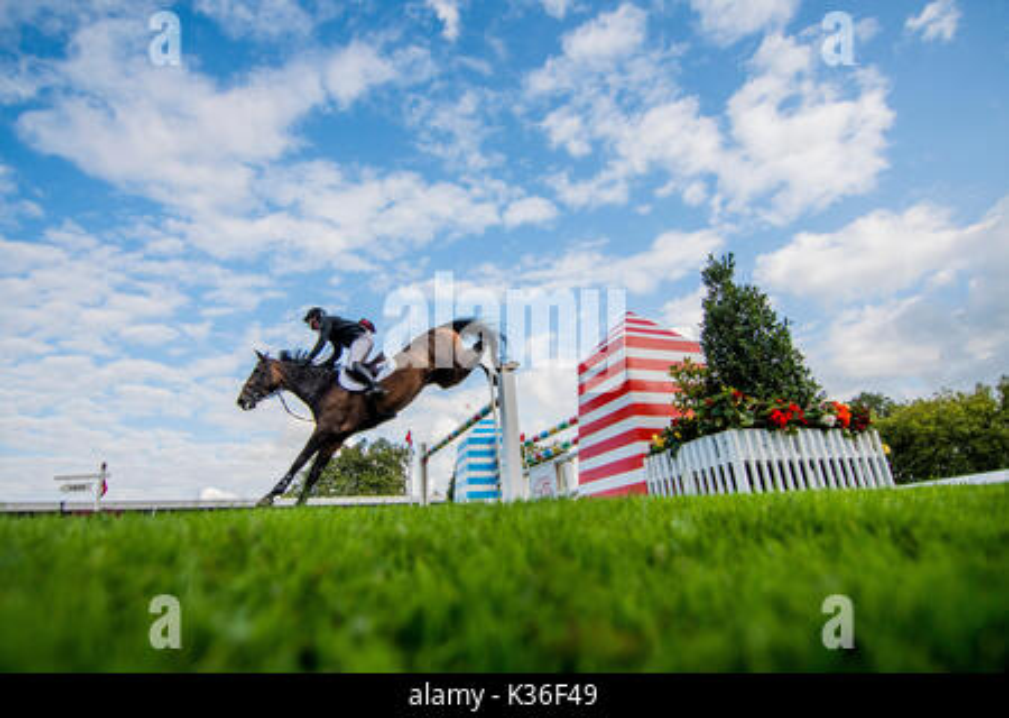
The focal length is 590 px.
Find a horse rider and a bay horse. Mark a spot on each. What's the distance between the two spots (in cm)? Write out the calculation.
Horse rider: at (344, 339), depth: about 488.4 cm
Bay horse: at (362, 407), depth: about 474.2 cm
Offset in the image plane: about 57.1 cm
Depth offset = 488.4 - 474.2 = 14.2 cm
Straight-line distance = sqrt(offset in the image plane^2 + depth offset^2) = sqrt(57.1^2 + 14.2^2) = 58.8 cm
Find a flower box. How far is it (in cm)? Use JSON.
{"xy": [770, 463], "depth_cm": 437.1}
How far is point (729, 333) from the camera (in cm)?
498.7
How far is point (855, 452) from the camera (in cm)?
443.2
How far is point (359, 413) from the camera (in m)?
4.738
